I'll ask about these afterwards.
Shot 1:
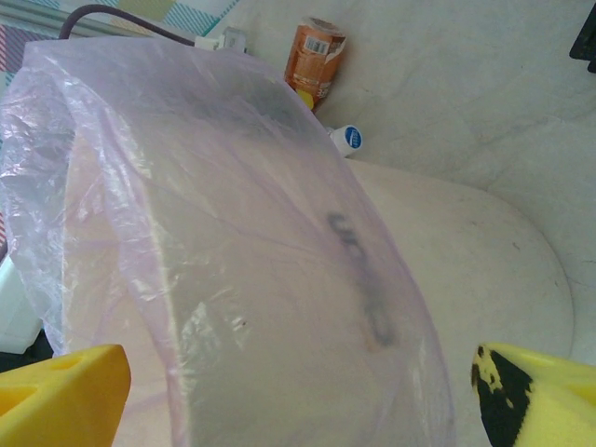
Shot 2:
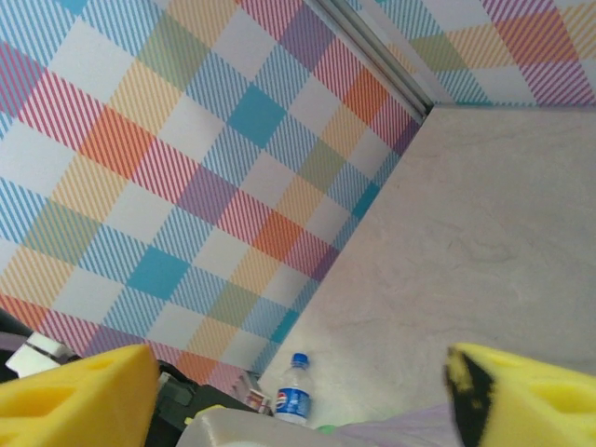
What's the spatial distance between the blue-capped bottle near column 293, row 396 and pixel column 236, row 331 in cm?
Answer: around 22.2 cm
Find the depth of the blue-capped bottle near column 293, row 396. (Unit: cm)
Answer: around 62.7 cm
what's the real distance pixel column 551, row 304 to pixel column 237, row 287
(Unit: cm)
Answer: around 54.1 cm
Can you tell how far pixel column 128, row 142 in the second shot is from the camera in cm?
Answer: around 60.1 cm
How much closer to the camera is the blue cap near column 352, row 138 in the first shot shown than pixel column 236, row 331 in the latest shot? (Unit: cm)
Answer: 39.8 cm
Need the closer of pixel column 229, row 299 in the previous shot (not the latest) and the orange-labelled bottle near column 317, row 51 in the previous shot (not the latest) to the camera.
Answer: pixel column 229, row 299 in the previous shot (not the latest)
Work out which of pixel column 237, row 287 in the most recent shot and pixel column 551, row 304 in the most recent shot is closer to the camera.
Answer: pixel column 551, row 304 in the most recent shot
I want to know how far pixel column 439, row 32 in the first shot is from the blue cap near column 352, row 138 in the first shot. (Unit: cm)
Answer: around 12.9 cm
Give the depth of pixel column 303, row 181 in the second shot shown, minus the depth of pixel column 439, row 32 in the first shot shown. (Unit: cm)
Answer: 41.4 cm
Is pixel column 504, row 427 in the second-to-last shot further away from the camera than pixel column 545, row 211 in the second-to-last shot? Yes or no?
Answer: no
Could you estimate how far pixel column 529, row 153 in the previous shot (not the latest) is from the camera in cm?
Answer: around 28.9 cm
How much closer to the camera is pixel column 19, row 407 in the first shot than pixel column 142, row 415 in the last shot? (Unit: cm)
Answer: 2.5 cm
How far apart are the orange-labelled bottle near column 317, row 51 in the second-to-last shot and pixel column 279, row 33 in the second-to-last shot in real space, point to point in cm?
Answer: around 17.3 cm
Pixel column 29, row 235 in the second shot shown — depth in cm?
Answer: around 57.8 cm
